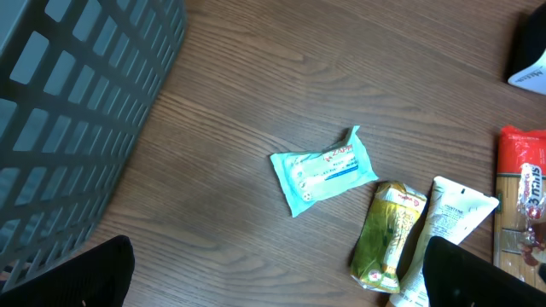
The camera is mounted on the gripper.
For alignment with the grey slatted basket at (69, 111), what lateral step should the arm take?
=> 13.7 cm to the left
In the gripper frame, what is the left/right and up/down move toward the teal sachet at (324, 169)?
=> 6.3 cm to the right and 9.8 cm down
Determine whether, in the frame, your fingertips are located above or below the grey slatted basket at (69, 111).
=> below
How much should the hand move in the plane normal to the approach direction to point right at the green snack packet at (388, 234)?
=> 14.2 cm to the right and 16.8 cm down
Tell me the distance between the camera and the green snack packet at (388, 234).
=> ~34.2 cm
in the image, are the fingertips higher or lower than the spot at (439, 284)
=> higher
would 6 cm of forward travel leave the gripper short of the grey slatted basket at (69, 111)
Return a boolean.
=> true
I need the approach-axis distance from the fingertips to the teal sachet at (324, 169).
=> ~23.4 cm
